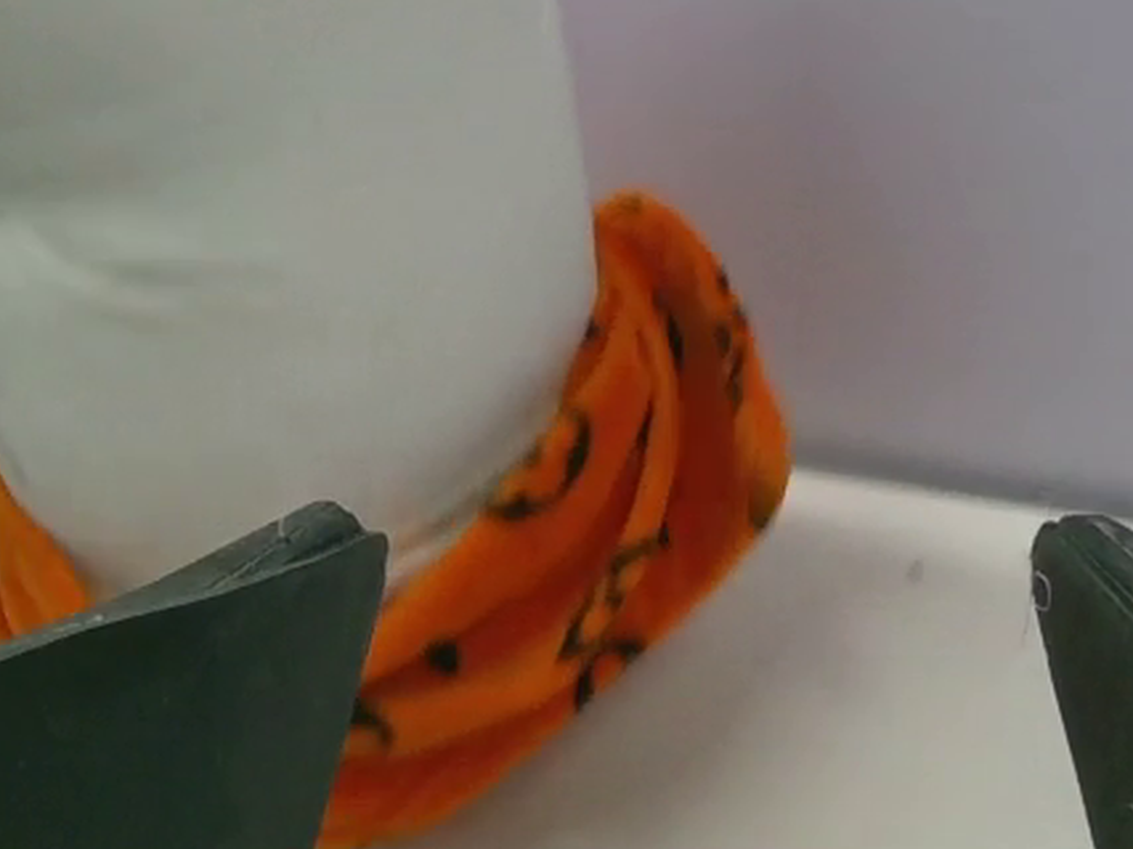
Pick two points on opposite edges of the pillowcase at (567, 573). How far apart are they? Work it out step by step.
Physical size ≈ 31.6 cm
Endpoints: (423, 829), (731, 284)
Size in the image = √((731 - 423)² + (829 - 284)²) = 626 px
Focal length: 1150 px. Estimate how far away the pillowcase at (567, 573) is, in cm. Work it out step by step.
Depth = focal length × physical size / size in the image = 1150 × 31.6 / 626 = 58.1 cm
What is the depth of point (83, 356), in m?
0.42
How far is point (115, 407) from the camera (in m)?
0.43
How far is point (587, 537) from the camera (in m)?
0.54
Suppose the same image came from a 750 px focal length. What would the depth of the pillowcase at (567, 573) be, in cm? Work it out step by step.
Depth = focal length × physical size / size in the image = 750 × 31.6 / 626 = 37.9 cm
